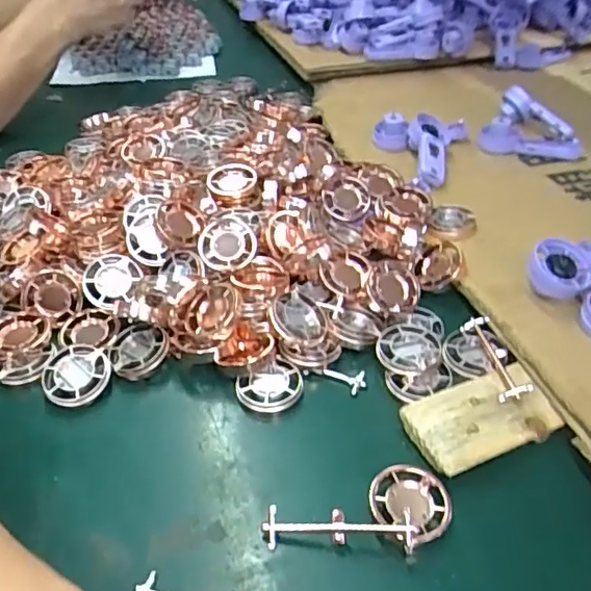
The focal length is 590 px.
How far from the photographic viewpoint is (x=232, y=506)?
300 millimetres

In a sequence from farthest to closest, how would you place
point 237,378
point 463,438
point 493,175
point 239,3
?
point 239,3
point 493,175
point 237,378
point 463,438

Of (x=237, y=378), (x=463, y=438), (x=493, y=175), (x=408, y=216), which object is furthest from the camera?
(x=493, y=175)

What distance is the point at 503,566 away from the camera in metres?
0.279

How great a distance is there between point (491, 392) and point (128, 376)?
0.217 meters

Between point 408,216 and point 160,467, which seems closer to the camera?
point 160,467

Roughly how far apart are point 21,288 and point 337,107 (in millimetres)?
405

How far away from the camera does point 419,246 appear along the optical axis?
1.417 feet

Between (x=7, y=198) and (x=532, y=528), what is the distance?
0.463m

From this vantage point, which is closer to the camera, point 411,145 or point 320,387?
point 320,387

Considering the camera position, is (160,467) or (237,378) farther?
(237,378)

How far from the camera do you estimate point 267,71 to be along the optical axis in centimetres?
78.9

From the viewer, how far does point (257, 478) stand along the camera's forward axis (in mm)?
314

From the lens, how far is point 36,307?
15.90 inches

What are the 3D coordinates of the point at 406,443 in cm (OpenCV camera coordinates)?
(6.1, 8.2, 32.6)

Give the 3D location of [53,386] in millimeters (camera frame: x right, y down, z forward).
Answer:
(-145, 54, 352)

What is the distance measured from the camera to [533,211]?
49.4 cm

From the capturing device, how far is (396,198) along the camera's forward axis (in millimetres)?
469

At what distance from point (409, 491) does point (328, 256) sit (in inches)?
6.81

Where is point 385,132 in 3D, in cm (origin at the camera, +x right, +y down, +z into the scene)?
(8.7, -15.7, 56.9)

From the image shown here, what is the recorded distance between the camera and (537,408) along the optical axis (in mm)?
329

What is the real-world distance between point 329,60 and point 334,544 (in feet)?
1.983

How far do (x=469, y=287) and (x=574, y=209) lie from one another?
5.85 inches
